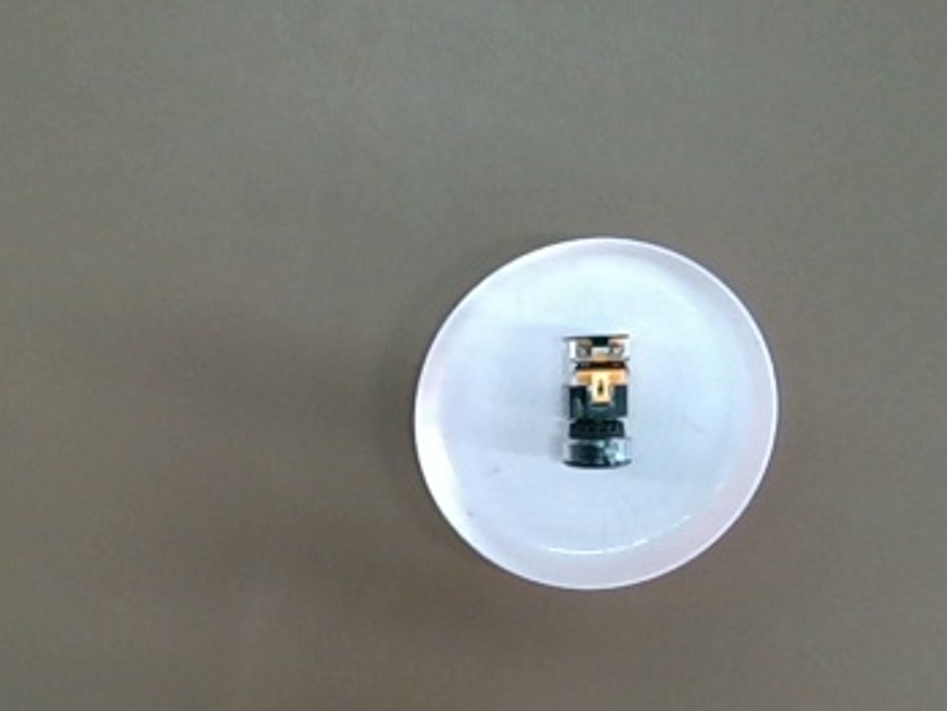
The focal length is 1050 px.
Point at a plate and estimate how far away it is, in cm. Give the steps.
Position in the image: (573, 527)
Endpoints: (416, 413), (777, 413)
Span in pixels = 777 - 416 = 361 px
Actual span ≈ 18.7 cm
Distance from the camera = focal length × actual span / span in pixels = 1050 × 18.7 / 361 = 54.4 cm
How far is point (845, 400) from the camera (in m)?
0.549
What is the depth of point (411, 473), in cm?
57.6
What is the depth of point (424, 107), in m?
0.524
